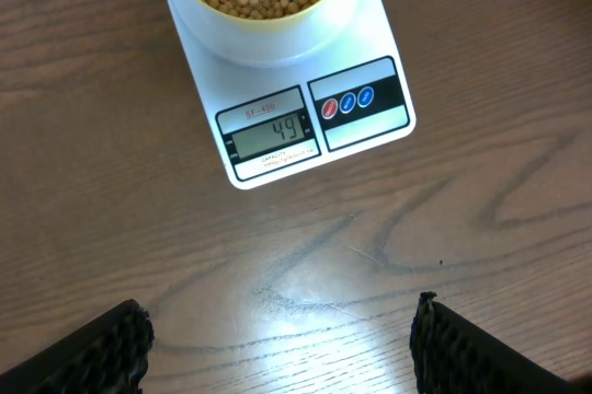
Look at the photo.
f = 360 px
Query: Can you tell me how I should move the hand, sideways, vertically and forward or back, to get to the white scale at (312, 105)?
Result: 0.9 in to the right, then 0.7 in up, then 7.9 in forward
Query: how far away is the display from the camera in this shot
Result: ~10.6 in
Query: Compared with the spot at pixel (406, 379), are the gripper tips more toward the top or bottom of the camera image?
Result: top
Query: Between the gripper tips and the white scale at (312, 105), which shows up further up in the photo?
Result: the white scale at (312, 105)
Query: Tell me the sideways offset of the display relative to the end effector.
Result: 0.2 in to the left
